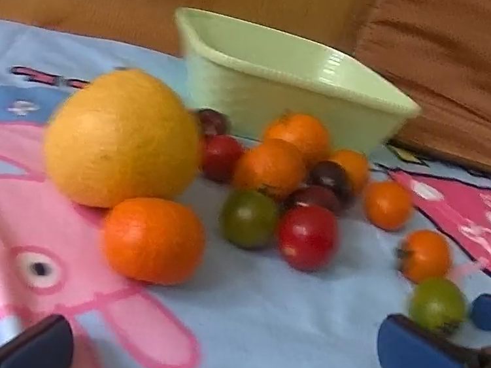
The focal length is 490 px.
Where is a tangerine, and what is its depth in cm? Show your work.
Pixel: (153, 240)
Endpoints: (100, 236), (204, 246)
Apparent size = √((204 − 100)² + (246 − 236)²) = 104 px
Physical size ≈ 3.9 cm
Depth = focal length × physical size ÷ apparent size = 490 × 3.9 ÷ 104 = 18.4 cm
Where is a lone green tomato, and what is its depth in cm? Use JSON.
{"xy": [437, 303], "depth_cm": 19.9}
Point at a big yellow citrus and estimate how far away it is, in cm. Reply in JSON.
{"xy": [122, 140], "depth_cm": 17.8}
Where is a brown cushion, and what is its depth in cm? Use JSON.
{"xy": [469, 59], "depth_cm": 53.7}
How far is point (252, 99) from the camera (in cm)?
30.2
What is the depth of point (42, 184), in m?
0.215
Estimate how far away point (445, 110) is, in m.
0.558
